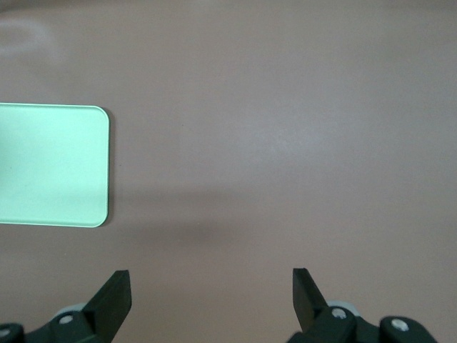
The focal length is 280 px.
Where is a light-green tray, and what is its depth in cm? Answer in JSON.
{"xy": [54, 146], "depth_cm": 60.5}
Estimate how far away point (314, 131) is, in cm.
58.6
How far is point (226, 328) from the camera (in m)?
0.612
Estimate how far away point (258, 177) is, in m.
0.595
